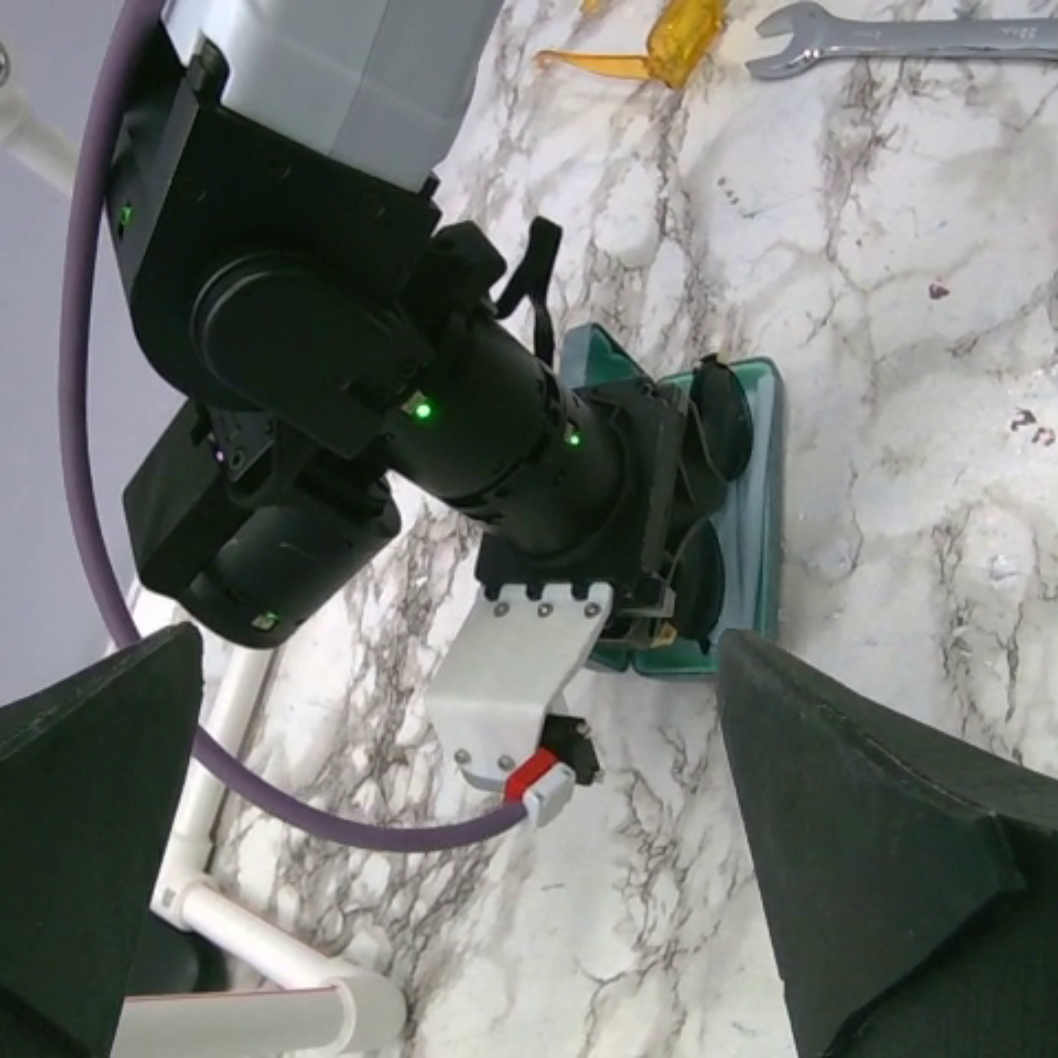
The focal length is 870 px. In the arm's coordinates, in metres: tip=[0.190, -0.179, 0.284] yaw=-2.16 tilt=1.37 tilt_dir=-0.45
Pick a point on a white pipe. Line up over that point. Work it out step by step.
White pipe: at (261, 1023)
Spot straight below the gripper: (864, 825)
Gap right in the picture ≈ -0.238 m
Gap up in the picture ≈ -0.075 m
Picture right, in the arm's axes = (cos(yaw), sin(yaw)) = (cos(-2.16), sin(-2.16)) = (-0.556, -0.831)
Picture up, in the arm's axes = (-sin(yaw), cos(yaw)) = (0.831, -0.556)
Move = gap right × picture right + gap up × picture up = -0.238 × (-0.556, -0.831) + (-0.075) × (0.831, -0.556) = (0.070, 0.239) m
Goal = tip + move = (0.190, -0.179) + (0.070, 0.239) = (0.260, 0.060) m
Length of the move = √(0.070² + 0.239²) = 0.249 m
Lined up to begin with (within 0.02 m)? 0.249 ≥ 0.02, so no
